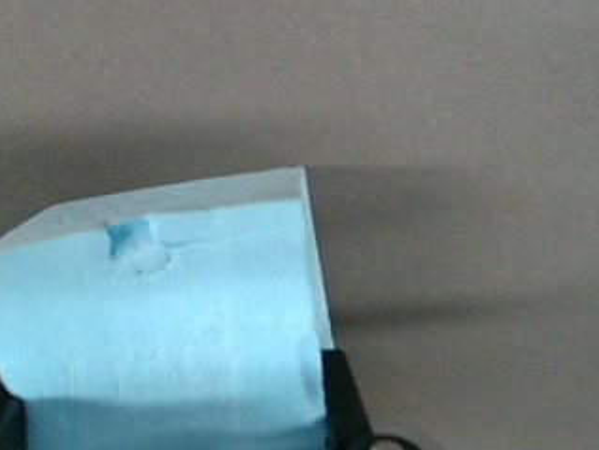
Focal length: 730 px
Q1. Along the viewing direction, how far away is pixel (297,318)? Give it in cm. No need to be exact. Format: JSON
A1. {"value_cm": 12}

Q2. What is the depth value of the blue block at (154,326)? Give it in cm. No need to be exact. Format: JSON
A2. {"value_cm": 12}

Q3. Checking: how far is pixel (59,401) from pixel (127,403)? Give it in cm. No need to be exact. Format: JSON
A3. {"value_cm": 1}

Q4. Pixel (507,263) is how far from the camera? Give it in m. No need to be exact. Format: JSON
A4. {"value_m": 0.19}

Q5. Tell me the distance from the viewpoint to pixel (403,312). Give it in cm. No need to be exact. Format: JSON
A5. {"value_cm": 19}

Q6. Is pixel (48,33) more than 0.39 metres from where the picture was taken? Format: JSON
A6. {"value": false}

